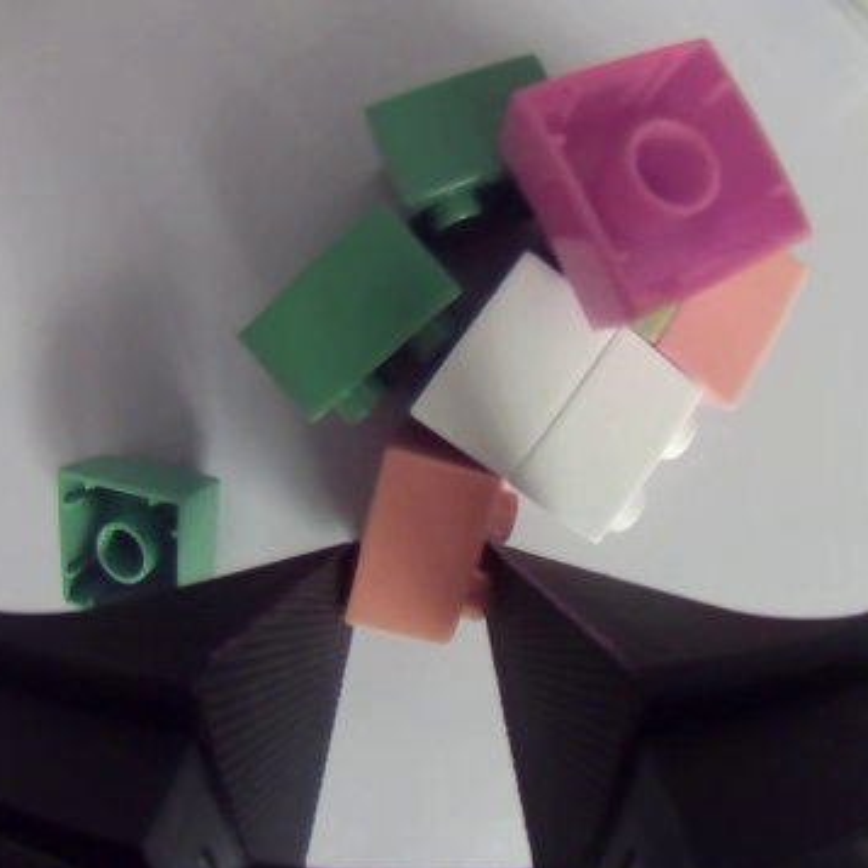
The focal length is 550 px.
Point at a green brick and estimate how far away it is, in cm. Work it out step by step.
Pixel: (370, 292)
Edges: (282, 389), (430, 256)
Apparent size = sqrt((430 - 282)^2 + (389 - 256)^2) = 199 px
Actual size ≈ 3.1 cm
Distance = focal length * actual size / apparent size = 550 * 3.1 / 199 = 8.6 cm
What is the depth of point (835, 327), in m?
0.11
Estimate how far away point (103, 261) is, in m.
0.11
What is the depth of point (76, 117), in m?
0.11
